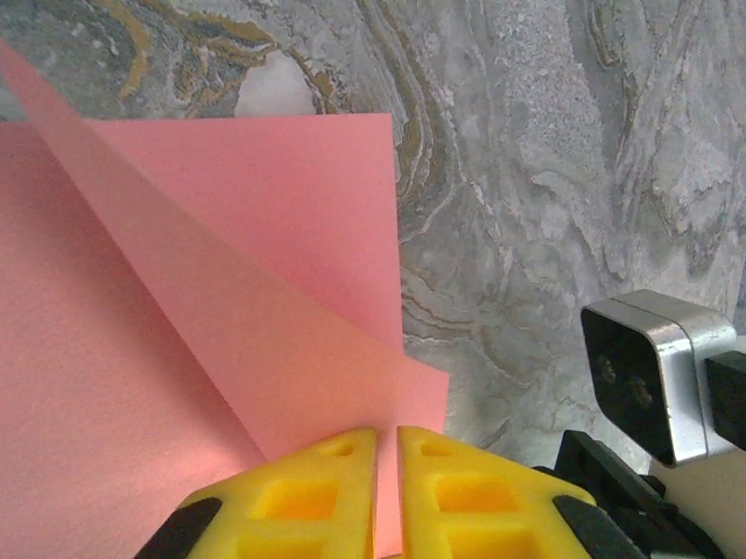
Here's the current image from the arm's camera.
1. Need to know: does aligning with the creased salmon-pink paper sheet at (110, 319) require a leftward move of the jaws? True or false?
True.
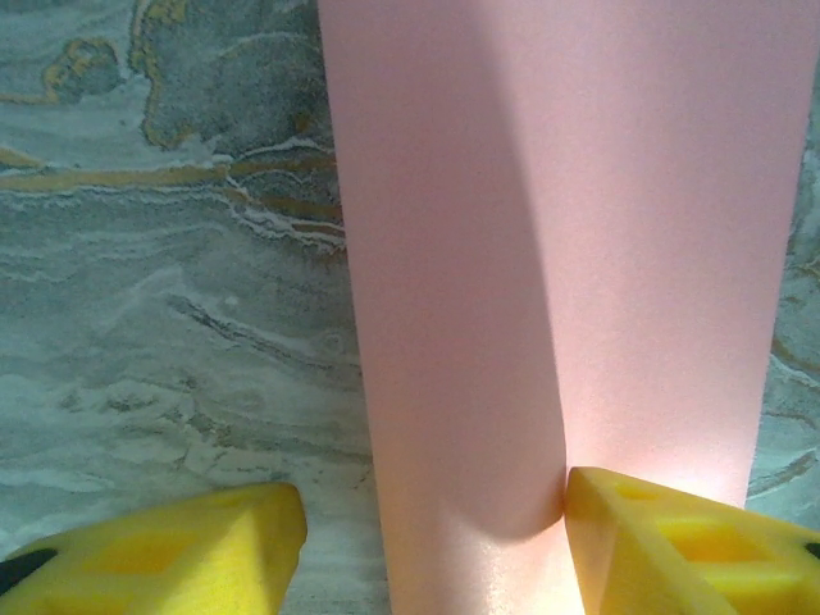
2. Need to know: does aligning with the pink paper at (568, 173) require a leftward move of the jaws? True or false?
False.
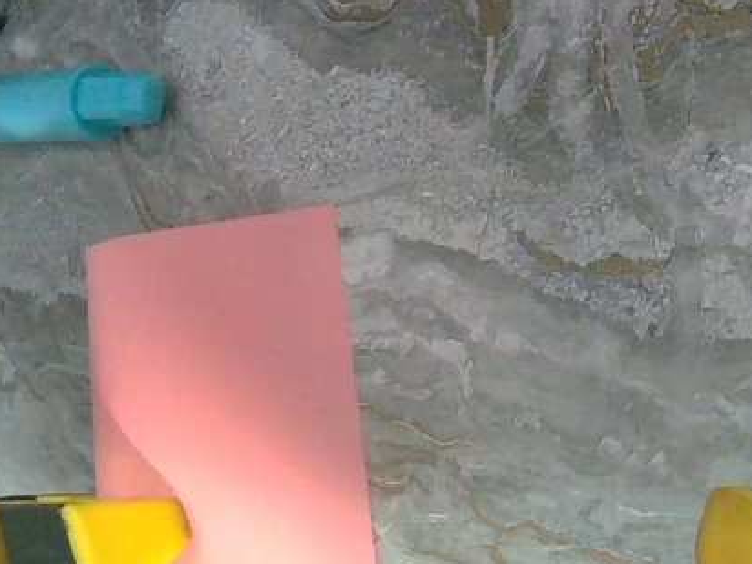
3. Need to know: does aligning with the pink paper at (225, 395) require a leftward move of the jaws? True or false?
True.
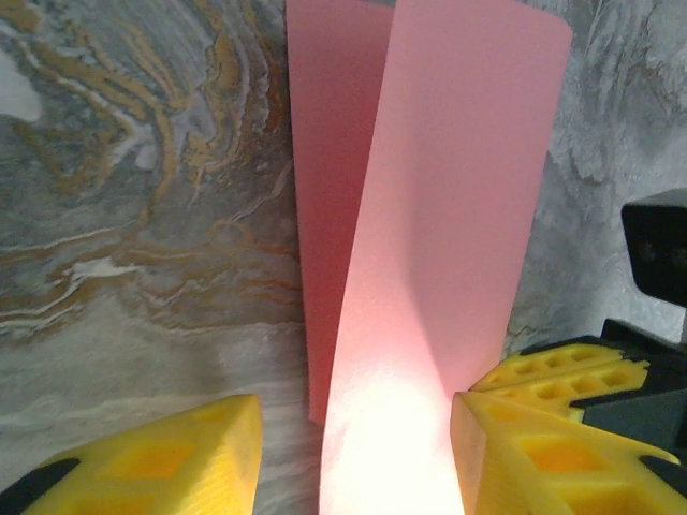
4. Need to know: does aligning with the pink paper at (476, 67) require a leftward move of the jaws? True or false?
False.
